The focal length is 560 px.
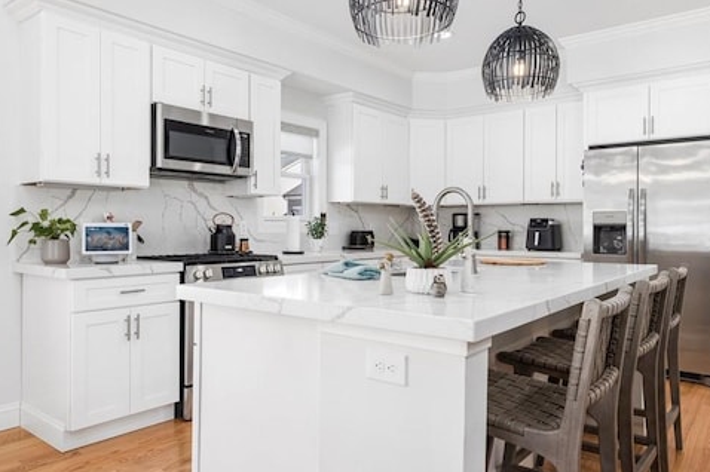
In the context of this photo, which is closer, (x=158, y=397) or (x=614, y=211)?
(x=158, y=397)

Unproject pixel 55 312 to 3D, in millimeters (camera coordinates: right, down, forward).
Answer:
(-1603, 409, 3027)

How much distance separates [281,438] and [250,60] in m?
3.08

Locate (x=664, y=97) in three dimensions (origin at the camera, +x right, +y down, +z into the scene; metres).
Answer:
(2.44, -1.09, 4.34)

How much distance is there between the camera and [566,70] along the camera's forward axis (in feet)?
16.4

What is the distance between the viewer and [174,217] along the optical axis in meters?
4.07

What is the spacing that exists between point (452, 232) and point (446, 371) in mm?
4937

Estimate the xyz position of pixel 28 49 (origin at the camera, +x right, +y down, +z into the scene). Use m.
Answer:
(-1.86, -1.07, 3.21)

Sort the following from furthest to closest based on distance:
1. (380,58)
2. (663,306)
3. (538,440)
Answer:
1. (380,58)
2. (663,306)
3. (538,440)

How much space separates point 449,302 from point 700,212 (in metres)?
3.39

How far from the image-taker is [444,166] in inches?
233

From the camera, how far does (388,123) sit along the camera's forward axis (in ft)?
18.6

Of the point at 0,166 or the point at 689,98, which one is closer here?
the point at 0,166

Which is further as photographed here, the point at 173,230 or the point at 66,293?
the point at 173,230

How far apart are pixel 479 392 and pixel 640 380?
195cm

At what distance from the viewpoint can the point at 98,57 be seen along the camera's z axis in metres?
3.30

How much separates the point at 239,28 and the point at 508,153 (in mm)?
2861

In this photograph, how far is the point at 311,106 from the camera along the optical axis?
17.3ft

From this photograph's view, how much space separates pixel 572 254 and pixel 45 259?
4091mm

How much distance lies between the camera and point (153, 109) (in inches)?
140

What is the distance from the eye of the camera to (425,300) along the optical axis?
5.40 ft

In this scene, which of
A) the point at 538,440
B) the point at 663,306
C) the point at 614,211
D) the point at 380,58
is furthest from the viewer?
the point at 380,58

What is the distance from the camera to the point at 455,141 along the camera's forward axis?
586 cm
